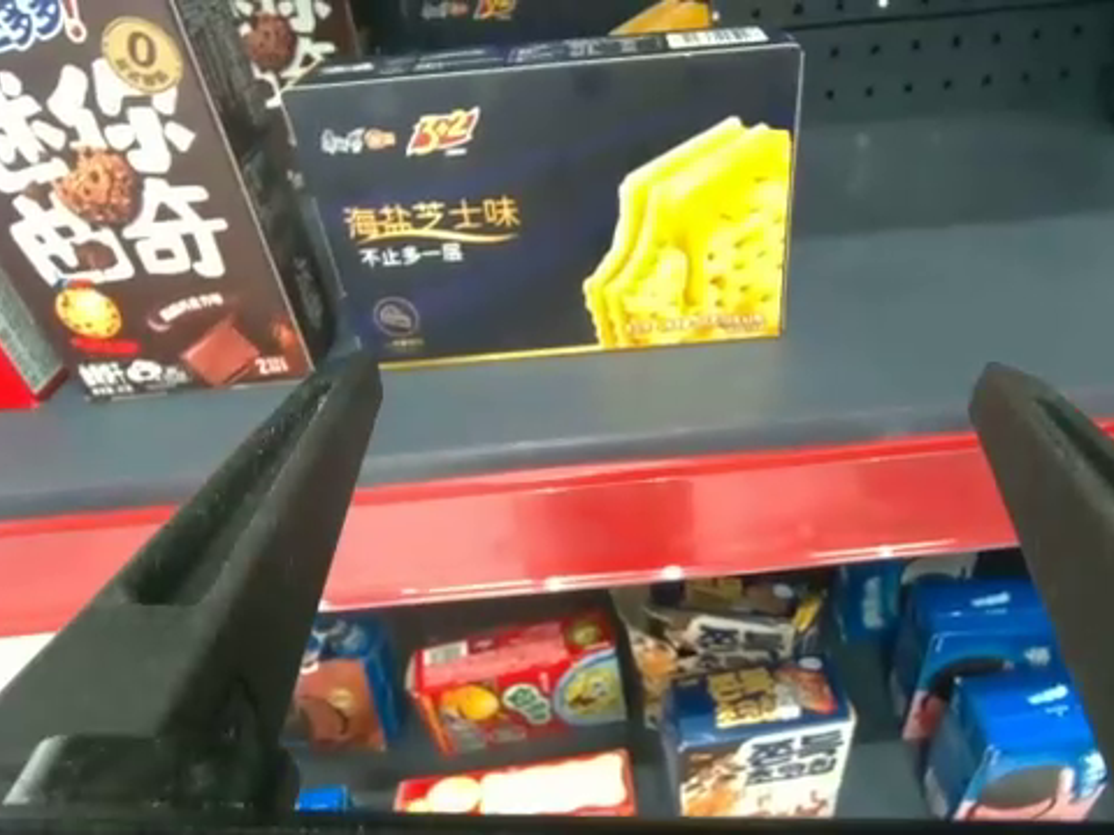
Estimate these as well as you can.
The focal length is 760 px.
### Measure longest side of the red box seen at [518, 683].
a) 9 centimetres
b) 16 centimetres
b) 16 centimetres

